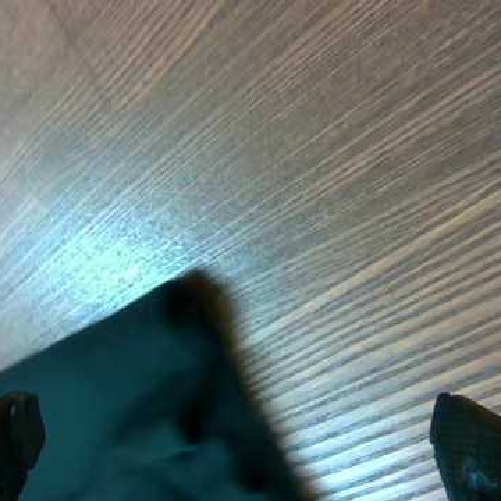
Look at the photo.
[request] Estimate the distance between the fingertips and the dark fabric at 159,436. (Unit: mm)
[reply] 170 mm
